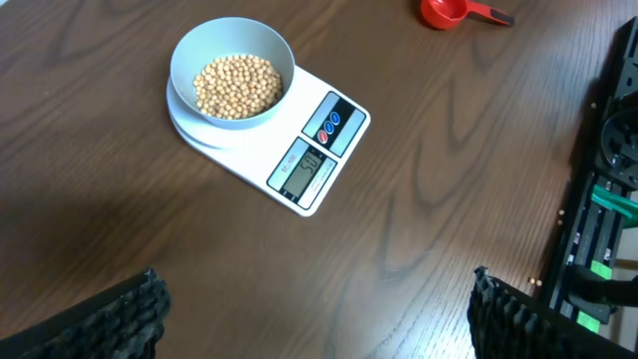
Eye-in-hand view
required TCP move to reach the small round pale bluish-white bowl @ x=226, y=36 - 102 mm left, then 58 mm up, then 308 mm forward
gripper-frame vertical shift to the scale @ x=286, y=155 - 62 mm down
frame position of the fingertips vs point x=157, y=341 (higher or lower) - higher
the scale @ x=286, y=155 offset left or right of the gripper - 39 mm left
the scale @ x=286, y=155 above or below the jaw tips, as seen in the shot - above
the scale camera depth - 362 mm
